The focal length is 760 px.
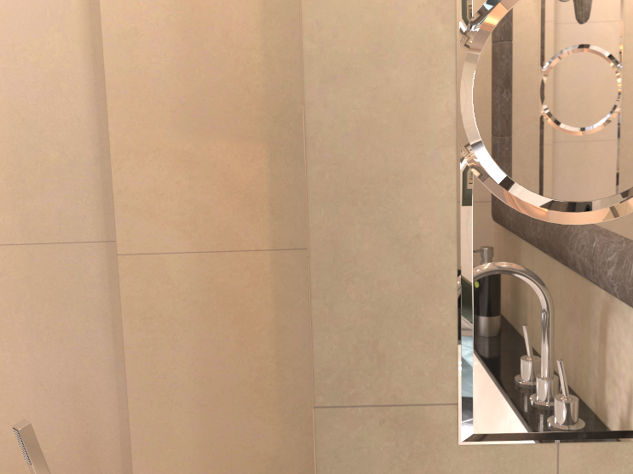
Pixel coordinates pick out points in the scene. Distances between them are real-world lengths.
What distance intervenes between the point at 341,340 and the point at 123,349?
1054mm

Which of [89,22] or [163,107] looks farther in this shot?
[89,22]

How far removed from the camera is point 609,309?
2.28 feet

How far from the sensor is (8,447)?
1.68 meters

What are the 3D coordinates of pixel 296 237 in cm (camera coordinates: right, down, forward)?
(-4, 0, 145)

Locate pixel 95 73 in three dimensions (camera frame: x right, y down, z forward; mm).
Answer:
(-458, -340, 1537)

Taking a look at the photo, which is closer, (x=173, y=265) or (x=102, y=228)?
(x=173, y=265)

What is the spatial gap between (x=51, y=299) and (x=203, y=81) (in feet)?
1.98

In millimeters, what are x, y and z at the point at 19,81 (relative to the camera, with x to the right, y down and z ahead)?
(-621, -325, 1536)

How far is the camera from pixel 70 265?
5.27 feet

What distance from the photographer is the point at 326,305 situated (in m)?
0.69

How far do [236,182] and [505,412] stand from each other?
835 millimetres

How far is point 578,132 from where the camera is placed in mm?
665

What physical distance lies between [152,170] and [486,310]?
890 mm

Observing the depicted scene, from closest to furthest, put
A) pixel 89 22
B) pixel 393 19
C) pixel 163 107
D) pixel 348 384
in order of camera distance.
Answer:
1. pixel 393 19
2. pixel 348 384
3. pixel 163 107
4. pixel 89 22

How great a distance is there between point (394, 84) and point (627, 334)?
31cm

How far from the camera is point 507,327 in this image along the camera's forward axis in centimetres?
70

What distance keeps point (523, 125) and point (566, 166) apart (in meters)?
0.05

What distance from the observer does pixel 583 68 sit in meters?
0.66

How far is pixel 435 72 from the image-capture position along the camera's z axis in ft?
2.16

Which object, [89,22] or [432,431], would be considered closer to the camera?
[432,431]

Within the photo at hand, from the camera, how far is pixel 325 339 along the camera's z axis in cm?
70

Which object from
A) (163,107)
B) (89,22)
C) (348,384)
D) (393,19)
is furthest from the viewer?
(89,22)
